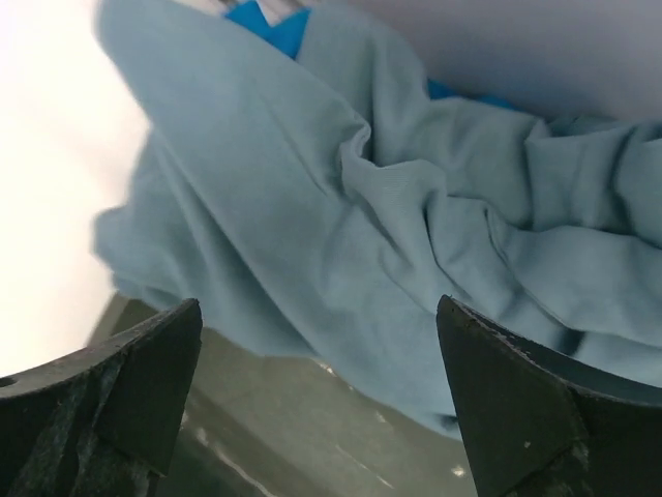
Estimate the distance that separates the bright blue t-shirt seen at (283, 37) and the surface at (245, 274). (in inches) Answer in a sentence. In the real scene, the bright blue t-shirt seen at (283, 37) and the surface at (245, 274) are separated by 5.2in, point to point.
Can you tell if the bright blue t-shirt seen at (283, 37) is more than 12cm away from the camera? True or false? true
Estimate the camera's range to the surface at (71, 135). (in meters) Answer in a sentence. In this image, the depth of the surface at (71, 135) is roughly 0.272m.
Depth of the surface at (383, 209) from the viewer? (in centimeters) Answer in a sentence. The z-distance from the camera to the surface at (383, 209) is 18.2cm.
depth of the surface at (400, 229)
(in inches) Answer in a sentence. From the lens, the surface at (400, 229) is about 7.2in away.
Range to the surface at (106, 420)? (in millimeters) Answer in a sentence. Relative to the camera, the surface at (106, 420) sits at a depth of 81mm.
